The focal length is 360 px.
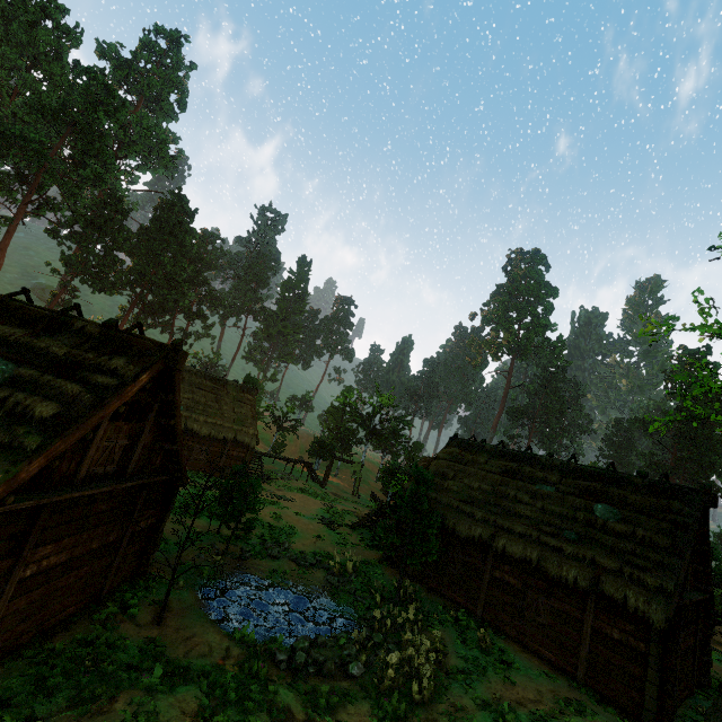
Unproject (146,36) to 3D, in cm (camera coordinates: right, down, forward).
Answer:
(-3659, -5523, 6147)

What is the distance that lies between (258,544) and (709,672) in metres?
20.8

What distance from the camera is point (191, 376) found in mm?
31062

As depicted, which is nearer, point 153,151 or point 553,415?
point 153,151

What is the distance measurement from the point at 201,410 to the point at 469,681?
2501 centimetres

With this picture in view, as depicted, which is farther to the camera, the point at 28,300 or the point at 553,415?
the point at 553,415

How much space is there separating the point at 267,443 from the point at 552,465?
46919 mm

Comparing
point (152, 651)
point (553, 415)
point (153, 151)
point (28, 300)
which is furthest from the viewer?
point (553, 415)

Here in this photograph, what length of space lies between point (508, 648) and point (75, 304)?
19216 mm

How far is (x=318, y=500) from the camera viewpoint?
103ft

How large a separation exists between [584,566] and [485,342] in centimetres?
6401

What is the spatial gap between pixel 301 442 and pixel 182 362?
2165 inches

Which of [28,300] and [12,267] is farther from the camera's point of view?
[12,267]

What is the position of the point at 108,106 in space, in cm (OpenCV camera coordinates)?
(-3088, -3116, 4422)

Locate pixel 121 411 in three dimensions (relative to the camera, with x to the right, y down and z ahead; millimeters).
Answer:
(-6070, 1271, 9141)

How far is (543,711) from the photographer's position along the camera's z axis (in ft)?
33.8

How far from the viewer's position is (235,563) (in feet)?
54.5

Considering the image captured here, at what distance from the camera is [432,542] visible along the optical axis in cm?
1596

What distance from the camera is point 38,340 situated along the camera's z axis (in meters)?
9.61

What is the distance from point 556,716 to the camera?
9.97 meters

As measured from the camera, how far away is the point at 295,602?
1539cm

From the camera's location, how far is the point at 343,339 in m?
77.8

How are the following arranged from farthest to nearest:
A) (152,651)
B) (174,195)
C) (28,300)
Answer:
(174,195), (28,300), (152,651)
